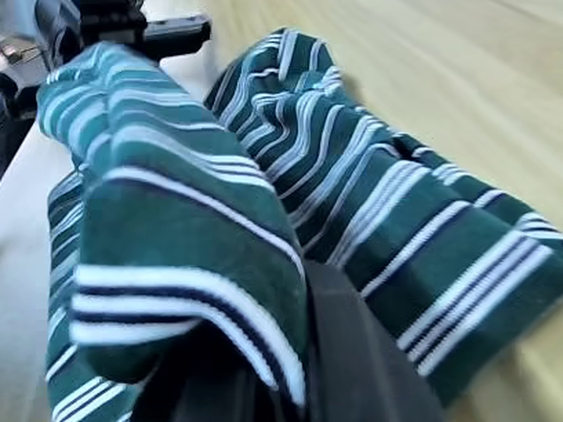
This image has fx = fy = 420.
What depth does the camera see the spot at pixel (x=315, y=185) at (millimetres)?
162 millimetres
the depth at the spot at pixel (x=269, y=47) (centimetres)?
24.9 centimetres
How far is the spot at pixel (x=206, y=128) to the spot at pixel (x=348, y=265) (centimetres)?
6.1 centimetres
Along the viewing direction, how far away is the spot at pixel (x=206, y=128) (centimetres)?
10.0 centimetres
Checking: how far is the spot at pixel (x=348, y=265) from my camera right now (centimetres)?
13.0 centimetres
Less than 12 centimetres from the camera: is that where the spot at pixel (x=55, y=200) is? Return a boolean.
False
